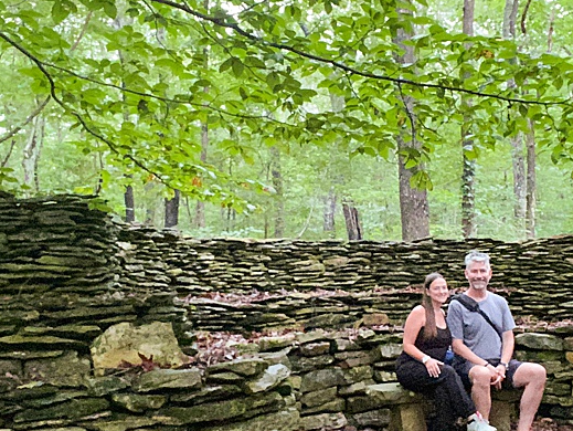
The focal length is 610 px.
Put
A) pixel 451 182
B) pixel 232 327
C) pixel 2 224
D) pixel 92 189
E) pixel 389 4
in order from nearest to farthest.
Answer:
pixel 389 4
pixel 2 224
pixel 92 189
pixel 232 327
pixel 451 182

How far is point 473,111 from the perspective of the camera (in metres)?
2.88

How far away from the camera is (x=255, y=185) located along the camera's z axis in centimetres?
356

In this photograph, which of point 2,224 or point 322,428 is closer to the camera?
point 2,224

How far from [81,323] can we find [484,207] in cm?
874

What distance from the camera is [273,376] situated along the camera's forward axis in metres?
3.50

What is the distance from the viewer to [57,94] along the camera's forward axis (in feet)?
11.2

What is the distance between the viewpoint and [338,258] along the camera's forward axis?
732 centimetres

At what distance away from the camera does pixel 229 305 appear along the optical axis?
20.1ft

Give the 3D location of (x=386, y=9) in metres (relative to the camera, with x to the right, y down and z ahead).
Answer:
(0.45, -0.91, 2.68)

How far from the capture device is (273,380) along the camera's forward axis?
3.47 meters

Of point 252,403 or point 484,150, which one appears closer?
point 252,403

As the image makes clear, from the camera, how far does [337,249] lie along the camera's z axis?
740cm

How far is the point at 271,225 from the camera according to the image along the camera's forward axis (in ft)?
52.3

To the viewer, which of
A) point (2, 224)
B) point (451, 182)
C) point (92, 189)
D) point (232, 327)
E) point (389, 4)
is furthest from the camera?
point (451, 182)

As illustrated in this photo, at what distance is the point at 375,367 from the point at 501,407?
119cm

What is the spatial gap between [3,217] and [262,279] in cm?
364

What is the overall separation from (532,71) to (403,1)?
2.38 feet

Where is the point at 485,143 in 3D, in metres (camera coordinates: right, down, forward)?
(1.00, -0.36, 3.02)

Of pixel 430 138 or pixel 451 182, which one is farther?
pixel 451 182

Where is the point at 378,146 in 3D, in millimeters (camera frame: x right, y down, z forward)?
(470, -351, 3088)

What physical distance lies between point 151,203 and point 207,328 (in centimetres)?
974

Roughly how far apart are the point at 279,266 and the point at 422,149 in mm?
4223
